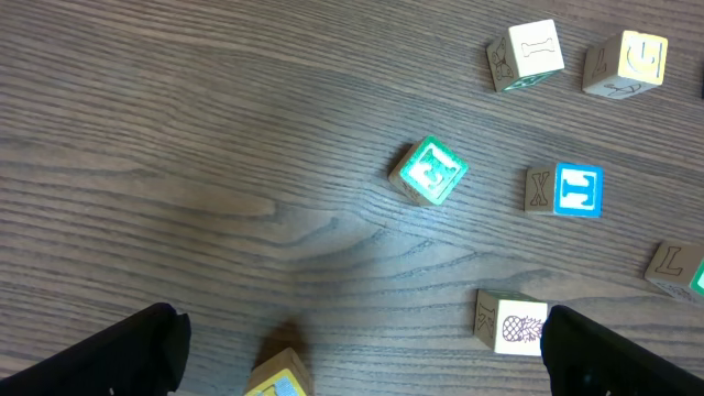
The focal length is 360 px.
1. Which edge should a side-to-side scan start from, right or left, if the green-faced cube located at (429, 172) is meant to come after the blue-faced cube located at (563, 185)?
right
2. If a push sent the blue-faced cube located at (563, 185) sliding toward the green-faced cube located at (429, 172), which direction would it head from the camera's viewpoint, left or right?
left
